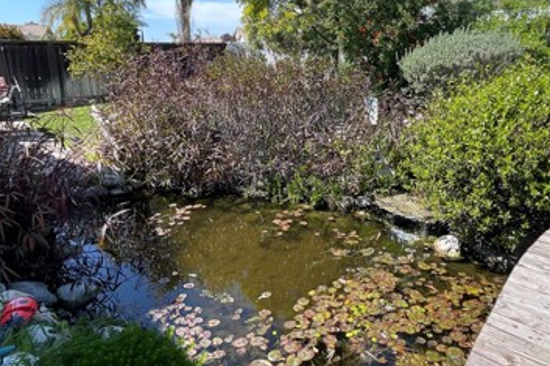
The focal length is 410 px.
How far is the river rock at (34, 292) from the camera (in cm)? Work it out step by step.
Edges: (12, 283), (55, 303)
True span: about 32.3 cm
Span in pixels = sqrt((55 - 12)^2 + (303 - 283)^2) = 47 px
Depth = focal length * true span / span in pixels = 410 * 32.3 / 47 = 281.8 cm
